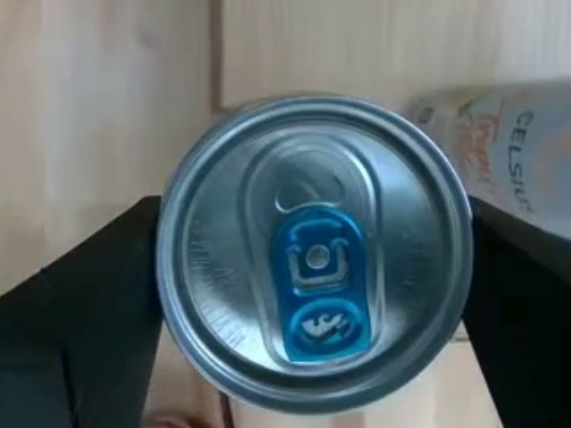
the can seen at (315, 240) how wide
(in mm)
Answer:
51 millimeters
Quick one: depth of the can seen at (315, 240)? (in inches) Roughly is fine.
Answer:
4 inches
